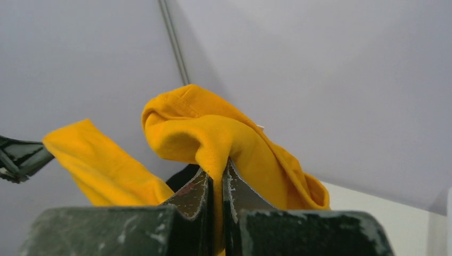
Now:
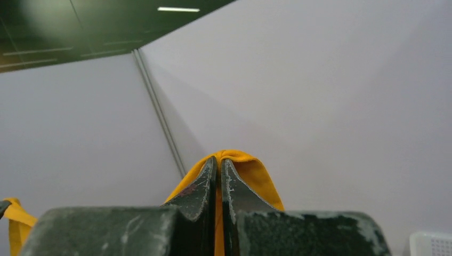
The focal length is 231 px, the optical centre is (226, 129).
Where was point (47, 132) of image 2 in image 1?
[29, 19]
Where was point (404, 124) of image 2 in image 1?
out of view
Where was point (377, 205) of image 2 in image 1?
[415, 152]
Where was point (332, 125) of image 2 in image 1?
[385, 42]
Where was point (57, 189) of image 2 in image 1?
[45, 91]
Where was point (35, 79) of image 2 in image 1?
out of view
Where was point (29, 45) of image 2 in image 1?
out of view
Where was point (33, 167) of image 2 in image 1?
[15, 59]
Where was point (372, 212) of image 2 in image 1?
[407, 159]
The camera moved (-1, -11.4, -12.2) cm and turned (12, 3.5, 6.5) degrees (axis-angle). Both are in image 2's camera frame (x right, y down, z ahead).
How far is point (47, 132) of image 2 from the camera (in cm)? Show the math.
Match in image 1: (29, 19)
Lens distortion: small
With the camera's turn undone = (29, 19) rotated by (-12, -3.5, -6.5) degrees = (9, 92)
Parallax in y = 92 - 132 = -40 px
Pixels from centre = 92 - 129 = -37 px
Depth = (focal length * move down - pixels from centre * move ahead) / parallax = (231 * (-11.4) - (-37) * (-12.2)) / (-40) = (-2633.4 - 451.4) / (-40) = -3084.8 / (-40) = 77.1 cm
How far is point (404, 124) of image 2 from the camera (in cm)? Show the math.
Match in image 1: out of view, so can't triangulate
Estimated depth: about 62.0 cm
